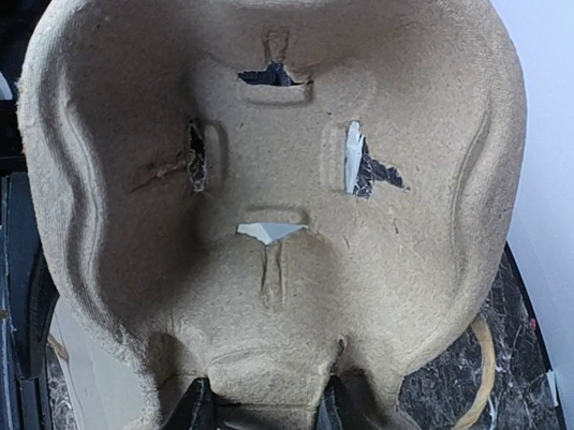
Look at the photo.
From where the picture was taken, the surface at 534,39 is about 43.9cm away.
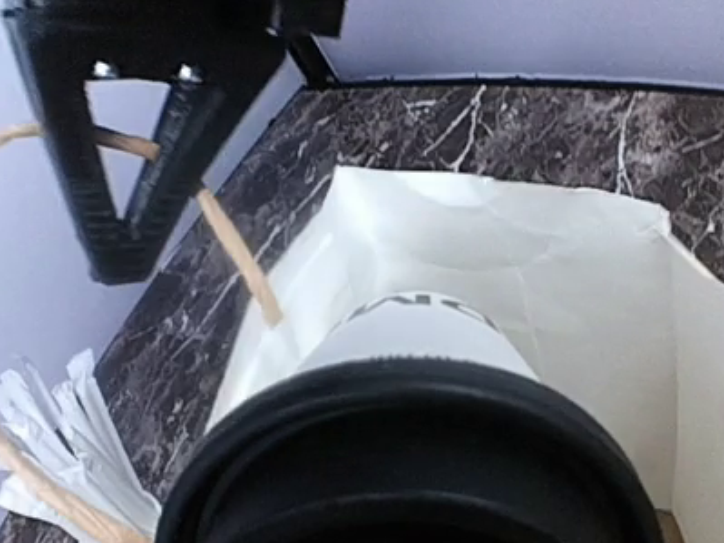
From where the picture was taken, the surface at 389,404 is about 8.5cm away.
